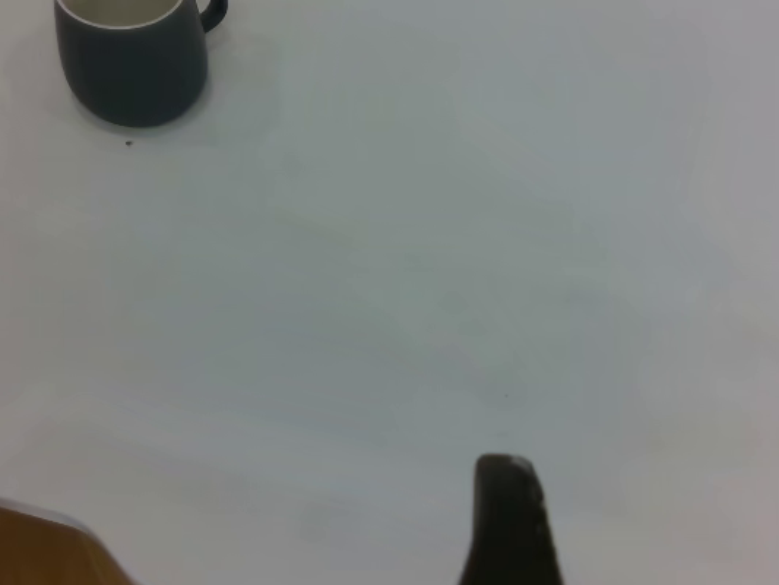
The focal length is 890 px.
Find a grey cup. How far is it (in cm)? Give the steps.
Location: (130, 38)
Edges: (56, 26), (205, 44)
Size in the image = sqrt((205 - 56)**2 + (44 - 26)**2) = 150 px
Real size ~ 9.3 cm
Depth = focal length * real size / size in the image = 890 * 9.3 / 150 = 55.2 cm
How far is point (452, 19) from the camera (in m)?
0.67
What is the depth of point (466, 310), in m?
0.54
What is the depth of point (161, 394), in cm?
50.1
